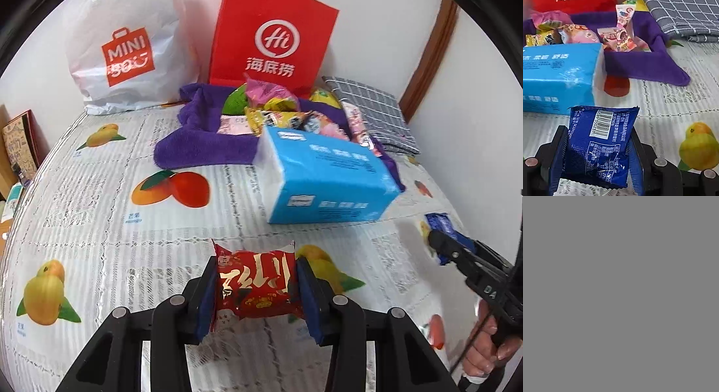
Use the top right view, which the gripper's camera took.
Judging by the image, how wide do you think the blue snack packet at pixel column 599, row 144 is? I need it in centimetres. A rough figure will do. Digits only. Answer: 4
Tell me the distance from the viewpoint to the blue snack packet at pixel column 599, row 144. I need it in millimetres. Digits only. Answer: 102
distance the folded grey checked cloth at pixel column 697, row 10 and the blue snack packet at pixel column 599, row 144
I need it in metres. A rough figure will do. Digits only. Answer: 0.44
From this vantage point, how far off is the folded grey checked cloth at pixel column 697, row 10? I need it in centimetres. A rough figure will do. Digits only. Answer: 36
